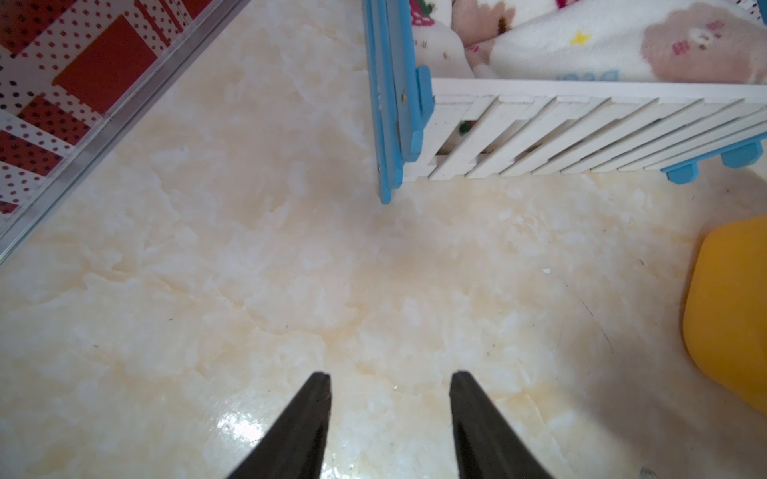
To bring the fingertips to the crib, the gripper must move 49 mm to the right, 71 mm up and 96 mm forward.
